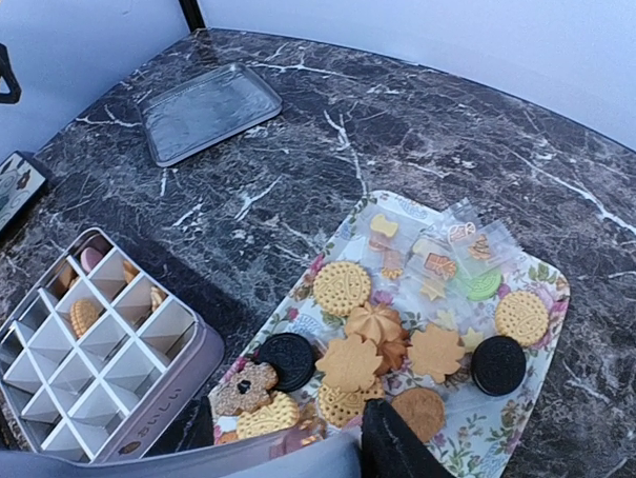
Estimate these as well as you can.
Starting at the middle of the photo, does the path to the flower-patterned tray at (478, 438) head away from or towards the left border?
=> Away from.
If I add a logo on one half, which half keeps it off the part of the flower-patterned tray at (478, 438), left or right?
=> Left.
